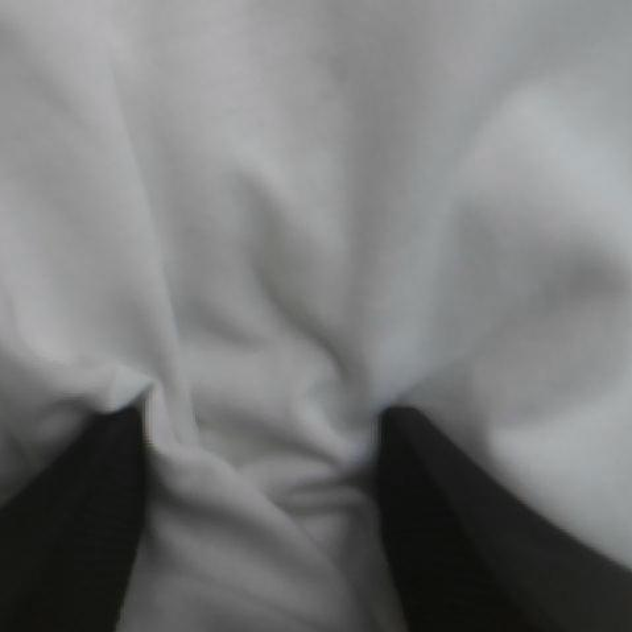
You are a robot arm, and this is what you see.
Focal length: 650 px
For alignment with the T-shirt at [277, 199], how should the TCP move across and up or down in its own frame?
Right 0.002 m, up 0.046 m.
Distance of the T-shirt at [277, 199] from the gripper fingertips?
0.047 m.
